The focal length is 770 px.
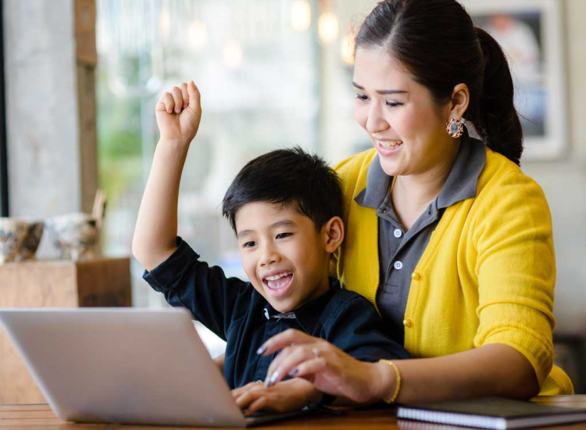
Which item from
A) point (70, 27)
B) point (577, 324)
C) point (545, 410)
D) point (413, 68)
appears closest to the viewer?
point (545, 410)

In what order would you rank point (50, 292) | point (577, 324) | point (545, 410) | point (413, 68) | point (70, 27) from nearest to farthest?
point (545, 410)
point (413, 68)
point (50, 292)
point (70, 27)
point (577, 324)

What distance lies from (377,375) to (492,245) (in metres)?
0.37

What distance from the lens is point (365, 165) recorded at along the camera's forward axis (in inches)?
67.8

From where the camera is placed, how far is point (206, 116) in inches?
228

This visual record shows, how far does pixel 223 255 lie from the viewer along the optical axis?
5.58 meters

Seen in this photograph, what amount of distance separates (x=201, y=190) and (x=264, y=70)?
3.38ft

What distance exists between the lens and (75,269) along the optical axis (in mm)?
2059

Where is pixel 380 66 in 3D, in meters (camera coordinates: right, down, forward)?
(0.17, -0.28, 1.44)

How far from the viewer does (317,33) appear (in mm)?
5742

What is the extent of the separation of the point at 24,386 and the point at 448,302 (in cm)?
128

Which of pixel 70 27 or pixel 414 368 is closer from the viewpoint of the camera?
pixel 414 368

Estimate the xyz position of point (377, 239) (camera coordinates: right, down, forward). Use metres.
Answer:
(0.17, 0.05, 1.57)

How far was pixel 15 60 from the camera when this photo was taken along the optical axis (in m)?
2.71

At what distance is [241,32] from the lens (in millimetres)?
5738

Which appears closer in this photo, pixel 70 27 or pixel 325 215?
pixel 325 215

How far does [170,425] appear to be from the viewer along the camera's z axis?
1.11 m

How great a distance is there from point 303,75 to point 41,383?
4816 millimetres

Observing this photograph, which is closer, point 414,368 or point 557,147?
point 414,368

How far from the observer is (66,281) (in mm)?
2064

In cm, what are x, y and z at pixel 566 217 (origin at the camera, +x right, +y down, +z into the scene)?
(177, 2, 499)

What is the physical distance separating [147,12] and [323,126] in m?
1.79

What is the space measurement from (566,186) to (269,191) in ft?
12.9
